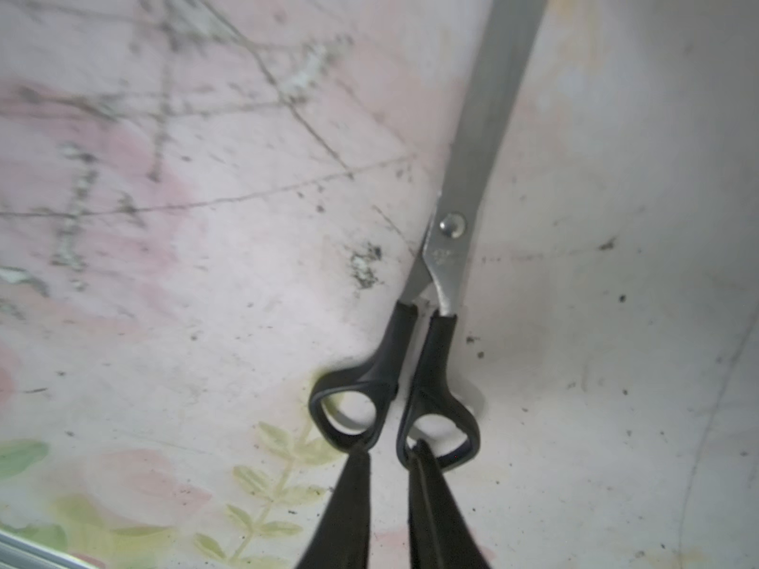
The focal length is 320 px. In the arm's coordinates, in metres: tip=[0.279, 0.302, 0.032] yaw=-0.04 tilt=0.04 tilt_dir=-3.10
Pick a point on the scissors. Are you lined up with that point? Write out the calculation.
Scissors: at (439, 265)
Spot straight below the gripper: (389, 419)
Offset right in the image ~ 0.012 m
Offset up in the image ~ 0.052 m
Image right, in the arm's axes = (cos(yaw), sin(yaw)) = (cos(-0.04), sin(-0.04)) = (0.999, -0.040)
Image up, in the arm's axes = (-sin(yaw), cos(yaw)) = (0.040, 0.999)
Move = offset right * image right + offset up * image up = 0.012 * (0.999, -0.040) + 0.052 * (0.040, 0.999) = (0.014, 0.051) m
Goal = tip + move = (0.279, 0.302) + (0.014, 0.051) = (0.293, 0.353) m
Length of the move = sqrt(0.014**2 + 0.051**2) = 0.053 m
Lined up (within 0.02 m)? 0.053 >= 0.02, so no
